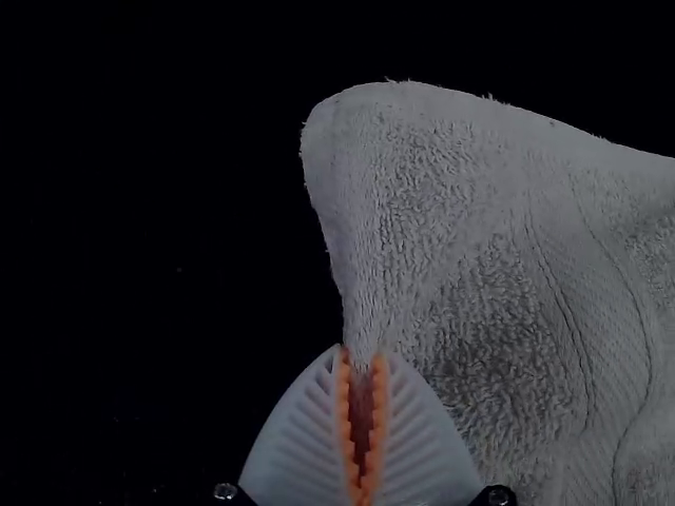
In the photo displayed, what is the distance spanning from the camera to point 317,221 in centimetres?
15.4

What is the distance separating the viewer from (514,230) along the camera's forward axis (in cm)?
14.9

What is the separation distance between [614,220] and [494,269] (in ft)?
0.133

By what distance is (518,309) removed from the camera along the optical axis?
144 millimetres

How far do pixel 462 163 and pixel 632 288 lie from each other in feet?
0.195

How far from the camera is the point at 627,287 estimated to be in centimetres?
14.8

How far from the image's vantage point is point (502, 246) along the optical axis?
14.8cm

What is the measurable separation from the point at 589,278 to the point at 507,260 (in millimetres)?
24

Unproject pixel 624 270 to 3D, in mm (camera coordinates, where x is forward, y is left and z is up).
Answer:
(149, -72, -2)

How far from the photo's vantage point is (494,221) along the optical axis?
14.9 centimetres

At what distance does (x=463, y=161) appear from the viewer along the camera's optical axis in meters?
0.152

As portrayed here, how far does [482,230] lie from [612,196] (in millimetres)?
43

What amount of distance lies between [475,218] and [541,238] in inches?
0.75

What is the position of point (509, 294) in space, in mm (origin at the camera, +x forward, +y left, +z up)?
(145, -36, -8)

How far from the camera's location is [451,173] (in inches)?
5.92

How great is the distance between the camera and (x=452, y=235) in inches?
5.78

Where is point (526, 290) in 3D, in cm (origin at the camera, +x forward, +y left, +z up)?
(14.6, -4.1, -0.7)
